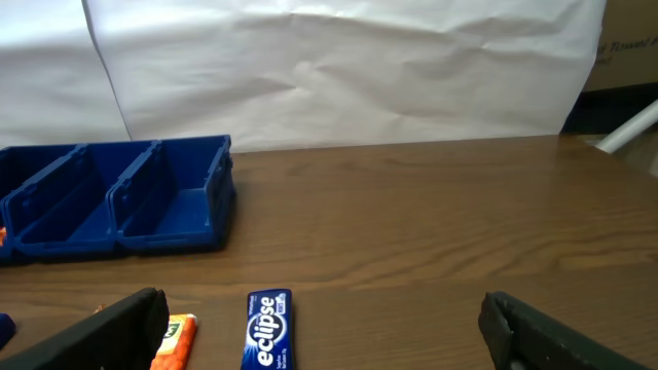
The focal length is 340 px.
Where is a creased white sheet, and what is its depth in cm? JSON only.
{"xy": [339, 72], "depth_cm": 55.5}
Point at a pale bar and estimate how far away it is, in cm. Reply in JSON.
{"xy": [629, 135], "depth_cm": 68.2}
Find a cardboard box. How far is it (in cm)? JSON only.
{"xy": [629, 46], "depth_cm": 62.2}
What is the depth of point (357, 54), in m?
0.543
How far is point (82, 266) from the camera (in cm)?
36.2
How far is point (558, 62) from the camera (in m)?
0.575
